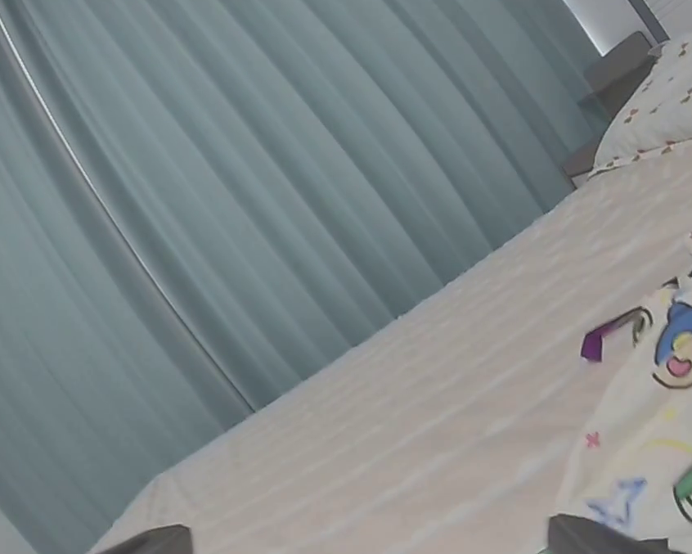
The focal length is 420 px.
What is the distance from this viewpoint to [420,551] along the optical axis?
251 millimetres

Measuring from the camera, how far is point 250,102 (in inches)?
53.19

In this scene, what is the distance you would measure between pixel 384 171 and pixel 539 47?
2.299ft

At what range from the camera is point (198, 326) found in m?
1.446

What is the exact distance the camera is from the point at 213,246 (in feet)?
4.640

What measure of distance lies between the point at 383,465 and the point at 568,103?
140.4 centimetres

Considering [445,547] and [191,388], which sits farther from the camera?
[191,388]

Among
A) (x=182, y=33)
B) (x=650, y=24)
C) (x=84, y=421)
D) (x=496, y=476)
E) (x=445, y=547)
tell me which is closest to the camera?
(x=445, y=547)

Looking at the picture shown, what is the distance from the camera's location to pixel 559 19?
127.3cm

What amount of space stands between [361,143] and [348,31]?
1.260 feet

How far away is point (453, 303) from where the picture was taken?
805mm

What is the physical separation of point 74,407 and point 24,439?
0.395m

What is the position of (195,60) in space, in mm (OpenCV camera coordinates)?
(-514, -749, 1347)

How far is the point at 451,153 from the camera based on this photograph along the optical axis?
1.329 metres

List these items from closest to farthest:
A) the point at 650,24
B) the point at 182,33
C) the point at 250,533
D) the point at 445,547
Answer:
the point at 445,547
the point at 250,533
the point at 650,24
the point at 182,33

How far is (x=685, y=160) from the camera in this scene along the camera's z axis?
551 millimetres

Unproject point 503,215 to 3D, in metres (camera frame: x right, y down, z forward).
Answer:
(0.513, -0.206, 1.338)

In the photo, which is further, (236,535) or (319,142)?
(319,142)

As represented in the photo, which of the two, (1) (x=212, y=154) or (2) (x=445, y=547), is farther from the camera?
(1) (x=212, y=154)

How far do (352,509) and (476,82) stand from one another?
1344 millimetres

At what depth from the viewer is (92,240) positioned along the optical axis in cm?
145.9

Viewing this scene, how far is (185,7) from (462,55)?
3.185ft

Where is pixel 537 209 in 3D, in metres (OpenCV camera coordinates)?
(0.635, -0.234, 1.335)
